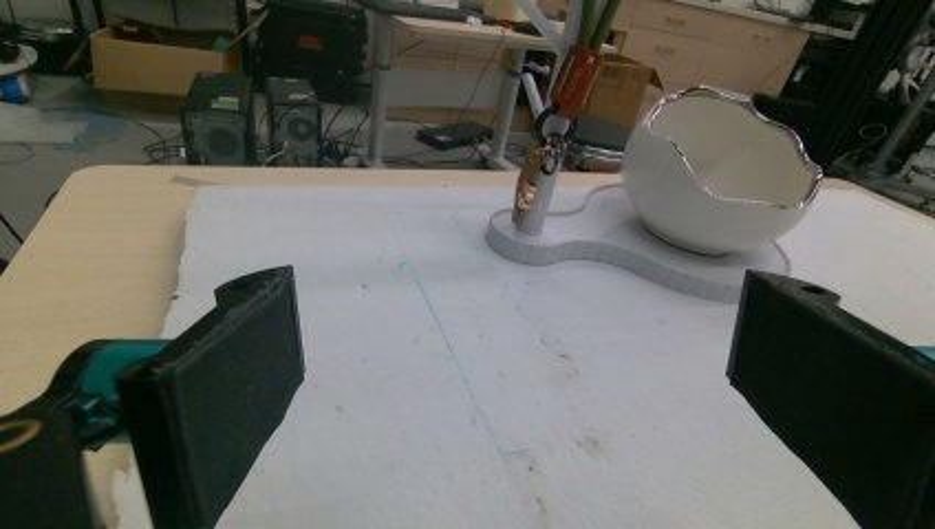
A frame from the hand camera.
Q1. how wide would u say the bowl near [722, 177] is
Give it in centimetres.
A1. Around 12.3 centimetres

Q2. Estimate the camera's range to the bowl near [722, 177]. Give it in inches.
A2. Around 15.8 inches

